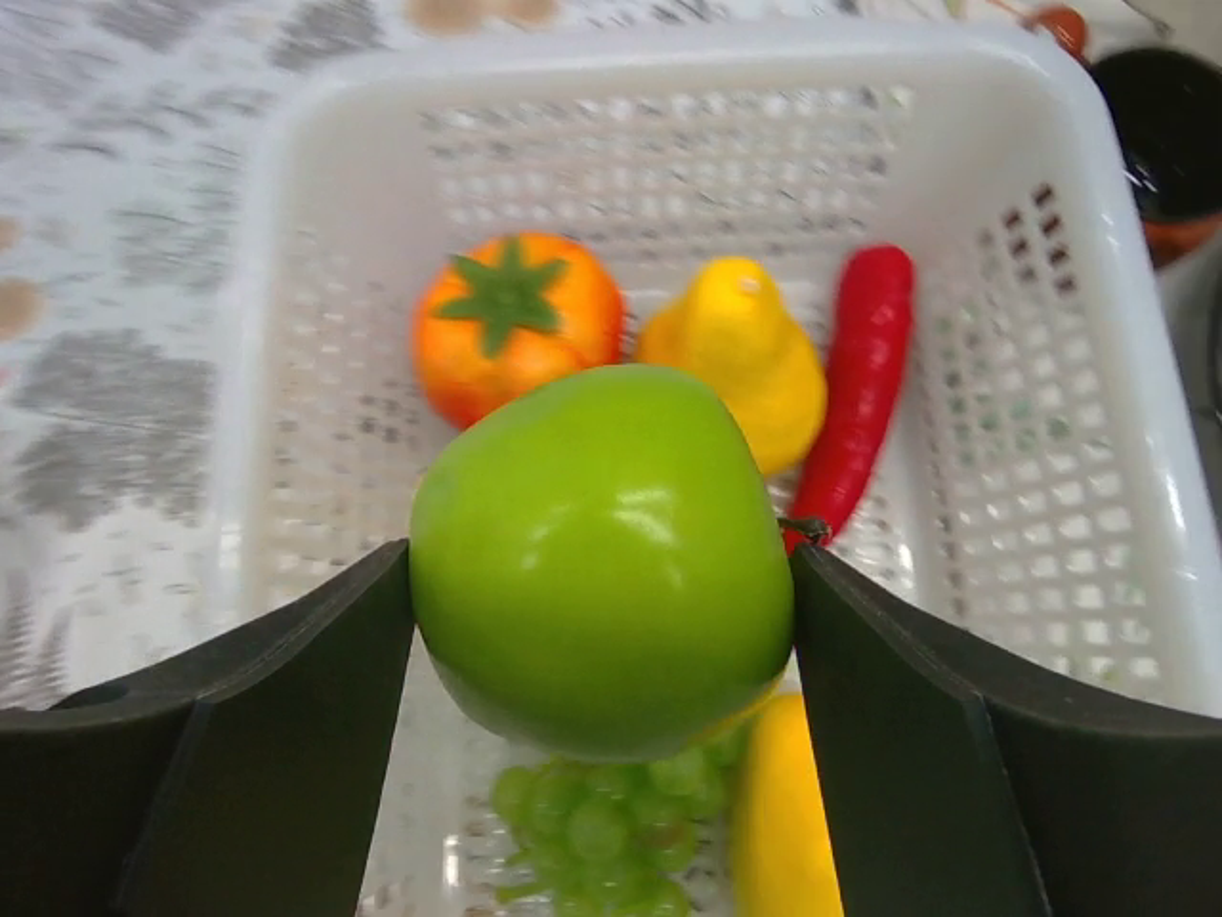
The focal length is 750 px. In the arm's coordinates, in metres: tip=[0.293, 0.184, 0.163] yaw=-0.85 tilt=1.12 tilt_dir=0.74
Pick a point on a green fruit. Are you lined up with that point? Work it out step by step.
Green fruit: pixel (604, 587)
Where the gripper would land if lowered straight down: (604, 563)
Offset right in the image ≈ 0.001 m
Offset up in the image ≈ -0.008 m
Image right, in the arm's axes = (cos(yaw), sin(yaw)) = (cos(-0.85), sin(-0.85)) = (0.660, -0.751)
Image up, in the arm's axes = (-sin(yaw), cos(yaw)) = (0.751, 0.660)
Move = offset right × image right + offset up × image up = 0.001 × (0.660, -0.751) + (-0.008) × (0.751, 0.660) = (-0.005, -0.006) m
New position = tip + move = (0.293, 0.184) + (-0.005, -0.006) = (0.288, 0.178) m
Length of the move = √((-0.005)² + (-0.006)²) = 0.008 m
Lined up (within 0.02 m)? 0.008 < 0.02, so yes
